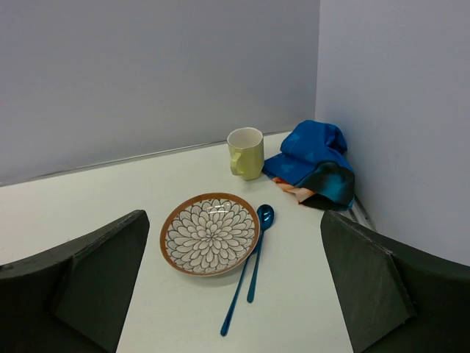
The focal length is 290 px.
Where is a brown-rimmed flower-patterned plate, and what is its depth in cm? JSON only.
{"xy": [210, 233], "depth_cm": 61.7}
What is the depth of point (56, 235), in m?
0.68
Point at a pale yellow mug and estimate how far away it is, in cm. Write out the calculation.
Location: (246, 153)
Edges: (244, 127), (247, 180)
Apparent span = √((247 − 244)² + (180 − 127)²) = 53 px
Actual span ≈ 12.8 cm
Depth = focal length × actual span / apparent span = 290 × 12.8 / 53 = 70.0 cm
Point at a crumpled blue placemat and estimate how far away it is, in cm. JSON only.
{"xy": [314, 162], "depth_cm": 66.0}
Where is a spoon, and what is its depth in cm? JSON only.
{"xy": [263, 220], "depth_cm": 61.1}
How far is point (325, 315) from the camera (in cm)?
46.7
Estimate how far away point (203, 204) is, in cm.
66.0
